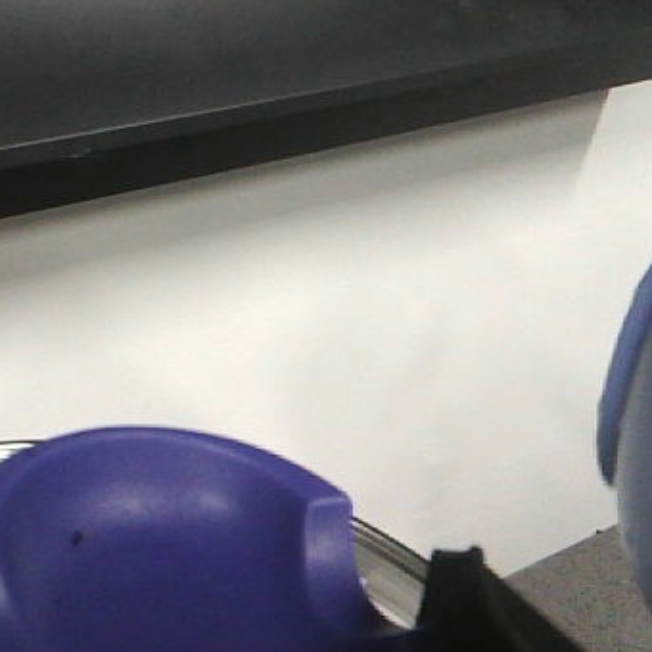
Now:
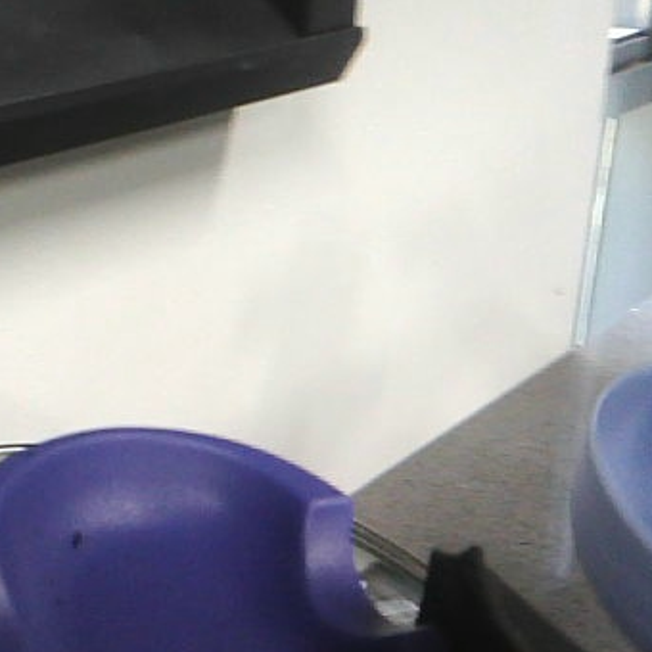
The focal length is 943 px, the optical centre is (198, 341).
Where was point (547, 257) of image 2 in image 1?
out of view
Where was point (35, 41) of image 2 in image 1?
[467, 11]
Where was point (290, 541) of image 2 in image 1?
moved
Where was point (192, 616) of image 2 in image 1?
moved
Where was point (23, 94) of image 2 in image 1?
[455, 62]
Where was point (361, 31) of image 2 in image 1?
out of view
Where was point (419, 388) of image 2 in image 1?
out of view
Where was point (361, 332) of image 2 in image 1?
out of view
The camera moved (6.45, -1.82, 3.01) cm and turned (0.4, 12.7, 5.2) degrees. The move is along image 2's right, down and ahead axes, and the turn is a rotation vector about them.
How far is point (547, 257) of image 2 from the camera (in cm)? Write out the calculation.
In image 1: out of view, so can't triangulate
Estimated depth ≈ 74.9 cm
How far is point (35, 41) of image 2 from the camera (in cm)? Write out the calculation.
In image 1: (467, 11)
Lens distortion: small
Without the rotation = (467, 11) rotated by (-0.4, -12.7, -5.2) degrees = (222, 16)
Parallax in x = 222 - 35 = 187 px
Pixels from centre = 222 - 198 = 24 px
Depth = (focal length × move right - pixels from centre × move ahead) / parallax = (943 × 6.45 - 24 × 3.01) / 187 = (6082.35 - 72.24) / 187 = 6010.11 / 187 = 32.1 cm
